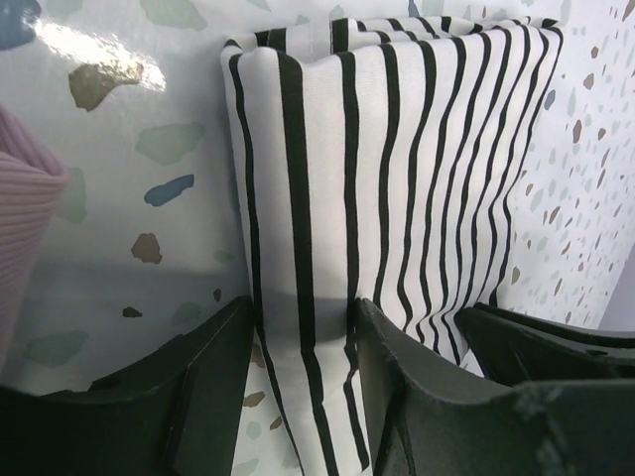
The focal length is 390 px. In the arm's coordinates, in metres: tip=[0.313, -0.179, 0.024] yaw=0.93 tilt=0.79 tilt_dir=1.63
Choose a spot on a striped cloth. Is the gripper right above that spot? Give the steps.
Striped cloth: at (382, 131)
Spot straight below the gripper: (302, 304)
Error right in the image ≈ 0.026 m
Error up in the image ≈ 0.064 m
Image right, in the arm's axes = (cos(yaw), sin(yaw)) = (cos(0.93), sin(0.93)) = (0.598, 0.802)
Image up, in the arm's axes = (-sin(yaw), cos(yaw)) = (-0.802, 0.598)
Move = error right × image right + error up × image up = 0.026 × (0.598, 0.802) + 0.064 × (-0.802, 0.598) = (-0.036, 0.059) m
New position = tip + move = (0.313, -0.179) + (-0.036, 0.059) = (0.277, -0.120) m
Distance to move = √((-0.036)² + 0.059²) = 0.069 m
Lined up (within 0.02 m)? 0.069 ≥ 0.02, so no
